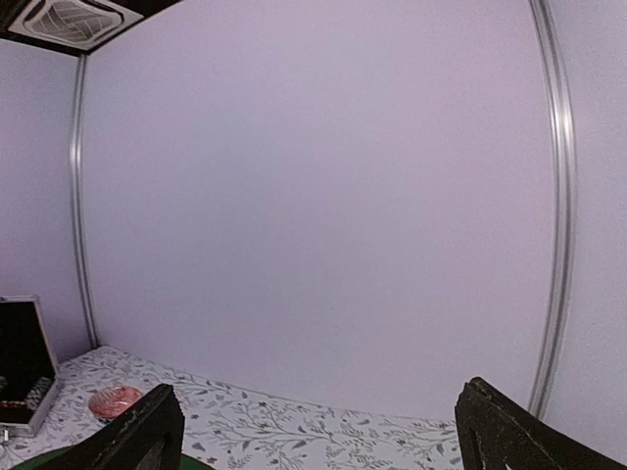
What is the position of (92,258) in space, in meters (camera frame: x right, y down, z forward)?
(-0.670, 0.076, 0.853)

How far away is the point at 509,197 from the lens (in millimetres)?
469

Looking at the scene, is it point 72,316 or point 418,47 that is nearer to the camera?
point 418,47

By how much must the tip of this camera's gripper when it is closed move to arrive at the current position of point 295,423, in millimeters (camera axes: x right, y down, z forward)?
(-40, 314, 479)

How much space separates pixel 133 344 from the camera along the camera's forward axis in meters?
0.825

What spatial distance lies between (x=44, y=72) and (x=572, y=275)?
1341mm

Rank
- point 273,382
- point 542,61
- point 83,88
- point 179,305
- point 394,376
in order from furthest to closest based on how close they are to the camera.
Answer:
1. point 83,88
2. point 179,305
3. point 273,382
4. point 394,376
5. point 542,61

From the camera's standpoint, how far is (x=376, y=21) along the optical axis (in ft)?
1.668

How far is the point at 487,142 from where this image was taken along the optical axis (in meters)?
0.473

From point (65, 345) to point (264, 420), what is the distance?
696 millimetres

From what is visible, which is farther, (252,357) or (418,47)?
(252,357)

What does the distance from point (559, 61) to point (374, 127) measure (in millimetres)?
340

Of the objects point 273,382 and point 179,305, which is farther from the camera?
point 179,305

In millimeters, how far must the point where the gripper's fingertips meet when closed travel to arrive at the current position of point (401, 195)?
476

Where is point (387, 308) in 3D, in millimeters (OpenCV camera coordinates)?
(126, 132, 563)

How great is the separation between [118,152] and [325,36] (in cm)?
60.4

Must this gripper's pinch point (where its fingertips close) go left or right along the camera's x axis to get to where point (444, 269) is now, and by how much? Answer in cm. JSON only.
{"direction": "right", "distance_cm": 21.1}

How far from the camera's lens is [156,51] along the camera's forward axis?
689mm

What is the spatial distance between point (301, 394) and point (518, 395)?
17.15 inches

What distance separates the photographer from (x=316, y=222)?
591 mm

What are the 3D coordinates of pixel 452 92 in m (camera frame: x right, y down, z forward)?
(0.224, -0.229, 0.482)

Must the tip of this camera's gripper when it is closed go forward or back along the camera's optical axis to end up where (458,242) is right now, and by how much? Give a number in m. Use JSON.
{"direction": "forward", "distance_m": 0.416}

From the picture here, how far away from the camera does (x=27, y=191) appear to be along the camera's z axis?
0.686 meters

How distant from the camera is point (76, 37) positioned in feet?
2.387

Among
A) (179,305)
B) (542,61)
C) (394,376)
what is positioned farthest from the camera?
(179,305)

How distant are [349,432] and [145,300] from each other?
1.933 ft

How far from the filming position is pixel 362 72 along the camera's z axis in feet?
1.740
